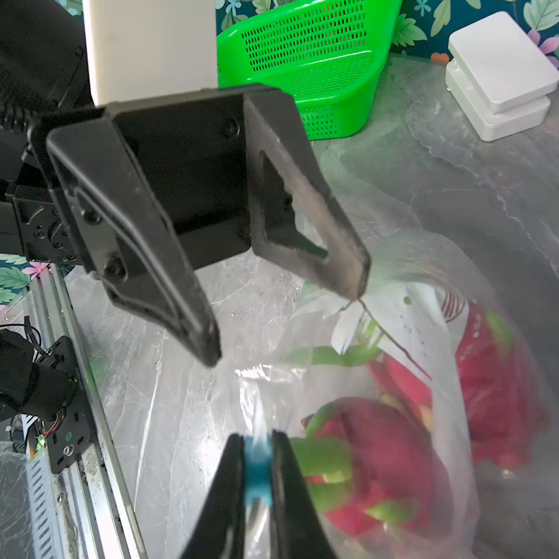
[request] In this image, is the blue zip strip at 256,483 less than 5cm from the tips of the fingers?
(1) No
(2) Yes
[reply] (2)
